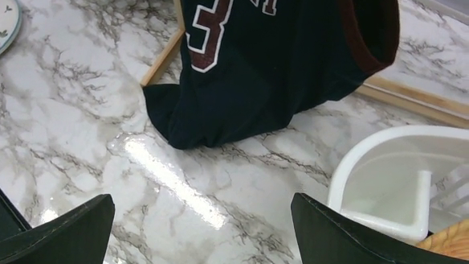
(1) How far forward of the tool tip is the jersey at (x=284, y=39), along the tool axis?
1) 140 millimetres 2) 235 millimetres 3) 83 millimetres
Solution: 2)
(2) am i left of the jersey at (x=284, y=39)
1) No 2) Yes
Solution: 2)
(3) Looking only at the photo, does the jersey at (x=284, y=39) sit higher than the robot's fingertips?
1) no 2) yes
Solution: 2)
